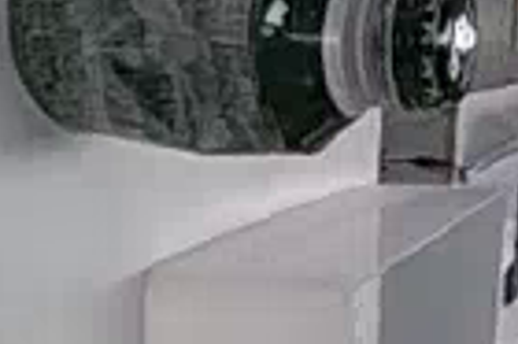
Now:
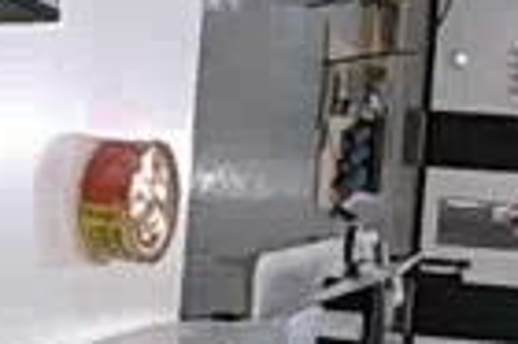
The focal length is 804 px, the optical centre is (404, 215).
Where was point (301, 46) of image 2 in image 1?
out of view
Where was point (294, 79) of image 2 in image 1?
out of view
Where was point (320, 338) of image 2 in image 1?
out of view
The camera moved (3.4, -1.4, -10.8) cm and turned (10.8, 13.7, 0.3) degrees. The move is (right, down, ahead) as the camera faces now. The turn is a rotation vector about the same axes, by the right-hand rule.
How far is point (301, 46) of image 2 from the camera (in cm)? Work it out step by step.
Same point in image 1: out of view, so can't triangulate
Depth ≈ 444.1 cm
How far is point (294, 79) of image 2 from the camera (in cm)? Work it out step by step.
Same point in image 1: out of view, so can't triangulate
Depth ≈ 441.8 cm
